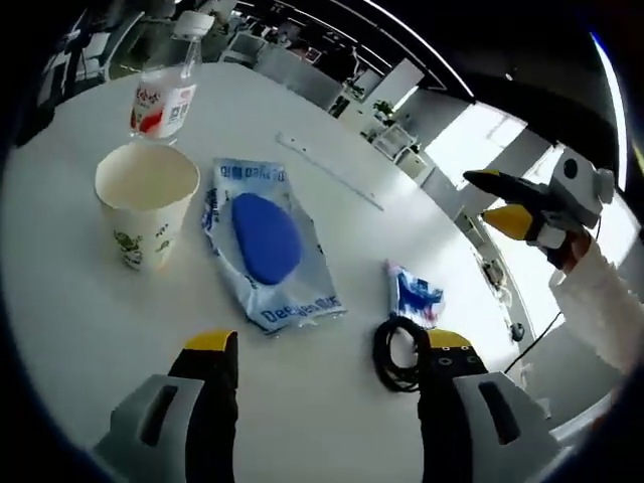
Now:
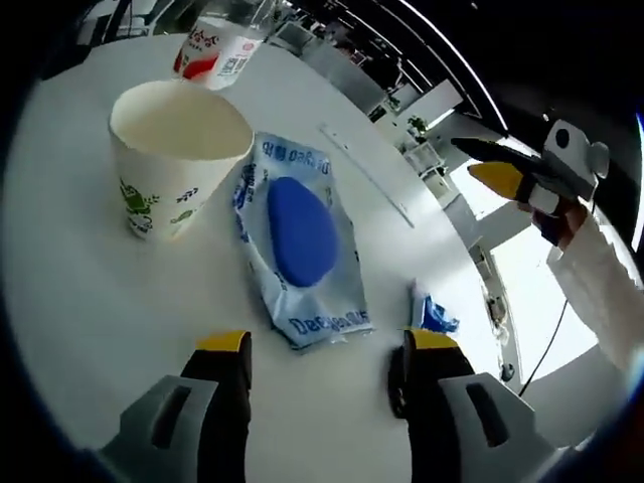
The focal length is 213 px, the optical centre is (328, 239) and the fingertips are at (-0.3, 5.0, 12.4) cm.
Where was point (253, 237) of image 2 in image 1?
[223, 251]
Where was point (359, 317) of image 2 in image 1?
[329, 302]
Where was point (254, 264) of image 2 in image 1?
[226, 272]
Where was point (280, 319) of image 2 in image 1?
[253, 313]
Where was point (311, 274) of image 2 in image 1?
[278, 272]
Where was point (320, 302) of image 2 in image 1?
[289, 294]
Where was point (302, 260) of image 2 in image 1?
[268, 262]
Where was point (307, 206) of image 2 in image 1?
[268, 215]
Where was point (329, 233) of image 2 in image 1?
[291, 234]
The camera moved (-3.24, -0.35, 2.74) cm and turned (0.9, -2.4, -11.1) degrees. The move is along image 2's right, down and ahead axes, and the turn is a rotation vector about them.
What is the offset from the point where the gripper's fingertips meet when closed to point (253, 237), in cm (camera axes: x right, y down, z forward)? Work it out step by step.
Match in image 1: (223, 251)
Lens distortion: too large to triangulate
Depth ≈ 15.6 cm
Right of the camera ≈ -5.7 cm
Down from the camera ≈ -0.1 cm
From the fingertips = (right, down, depth) - fingertips = (-5.7, -0.1, 15.6) - (-0.3, 5.0, 12.4) = (-5.4, -5.1, 3.2) cm
Between the fingers? no
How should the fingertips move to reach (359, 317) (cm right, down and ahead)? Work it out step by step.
Match in image 1: (329, 302)
Lens distortion: too large to triangulate
Depth ≈ 18.6 cm
Right of the camera ≈ 2.9 cm
Down from the camera ≈ 7.2 cm
From the fingertips = (right, down, depth) - fingertips = (2.9, 7.2, 18.6) - (-0.3, 5.0, 12.4) = (3.2, 2.2, 6.2) cm
Between the fingers? no
